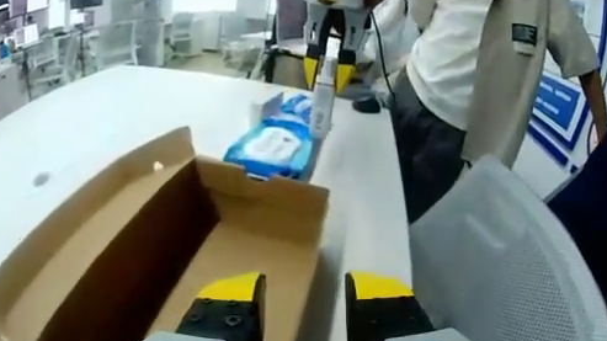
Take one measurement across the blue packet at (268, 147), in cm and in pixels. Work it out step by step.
True size ≈ 12.2 cm
Edges: (236, 141), (310, 155)
Size in the image = √((310 − 236)² + (155 − 141)²) = 75 px
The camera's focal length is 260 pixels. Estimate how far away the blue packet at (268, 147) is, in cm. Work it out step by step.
Depth = focal length × true size / size in the image = 260 × 12.2 / 75 = 42.3 cm
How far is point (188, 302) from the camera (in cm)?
20.7
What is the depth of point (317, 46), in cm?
34.6
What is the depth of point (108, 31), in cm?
188.1
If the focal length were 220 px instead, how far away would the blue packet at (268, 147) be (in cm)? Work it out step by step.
Depth = focal length × true size / size in the image = 220 × 12.2 / 75 = 35.8 cm
